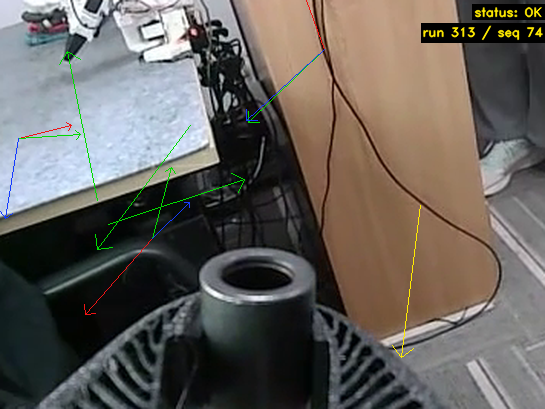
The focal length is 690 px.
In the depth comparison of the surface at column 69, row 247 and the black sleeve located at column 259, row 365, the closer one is the black sleeve located at column 259, row 365.
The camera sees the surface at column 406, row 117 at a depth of one thousand eleven millimetres.
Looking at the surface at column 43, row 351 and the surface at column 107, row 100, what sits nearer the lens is the surface at column 43, row 351.
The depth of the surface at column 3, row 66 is one thousand one hundred twenty-seven millimetres.
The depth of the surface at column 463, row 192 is one thousand one hundred eight millimetres.
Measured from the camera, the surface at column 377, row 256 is one thousand one hundred forty-eight millimetres away.
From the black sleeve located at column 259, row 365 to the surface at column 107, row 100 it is seven hundred sixty-six millimetres.
